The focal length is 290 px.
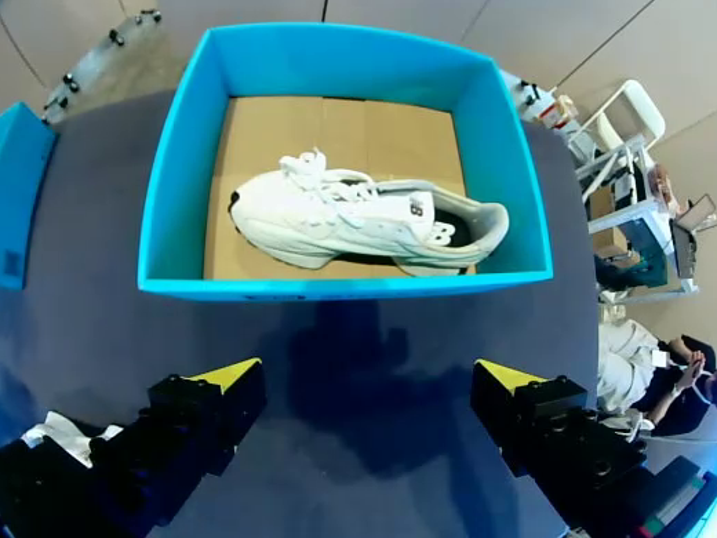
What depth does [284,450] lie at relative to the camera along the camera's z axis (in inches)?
11.89

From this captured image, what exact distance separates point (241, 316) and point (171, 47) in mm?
1965

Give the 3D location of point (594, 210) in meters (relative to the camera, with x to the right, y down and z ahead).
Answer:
(1.058, -0.255, 0.966)

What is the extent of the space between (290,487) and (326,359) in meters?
0.19

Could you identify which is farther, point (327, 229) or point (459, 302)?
point (459, 302)

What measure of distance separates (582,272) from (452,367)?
331 mm

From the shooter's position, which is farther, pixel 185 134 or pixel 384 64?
pixel 384 64

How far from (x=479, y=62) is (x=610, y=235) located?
105.5cm

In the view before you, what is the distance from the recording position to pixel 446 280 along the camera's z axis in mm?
220

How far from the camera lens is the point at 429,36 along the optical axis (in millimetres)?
1232

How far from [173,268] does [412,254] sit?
0.23 m

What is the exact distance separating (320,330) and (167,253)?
0.626ft

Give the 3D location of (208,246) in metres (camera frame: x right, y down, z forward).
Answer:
(-0.183, -0.026, 0.321)

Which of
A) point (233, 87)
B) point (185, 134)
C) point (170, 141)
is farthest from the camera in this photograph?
point (233, 87)

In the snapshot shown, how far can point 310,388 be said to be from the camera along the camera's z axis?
322mm

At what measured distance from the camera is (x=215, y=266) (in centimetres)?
31.9

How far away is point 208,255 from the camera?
1.048 feet

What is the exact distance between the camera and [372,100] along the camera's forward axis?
391 mm

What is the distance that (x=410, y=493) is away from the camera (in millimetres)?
317

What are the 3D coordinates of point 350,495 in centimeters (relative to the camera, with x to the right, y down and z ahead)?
(-1.4, 30.6, 30.4)

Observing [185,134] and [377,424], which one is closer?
[185,134]

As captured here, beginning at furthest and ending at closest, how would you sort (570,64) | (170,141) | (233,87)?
1. (570,64)
2. (233,87)
3. (170,141)

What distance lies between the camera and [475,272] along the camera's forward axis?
1.251 feet
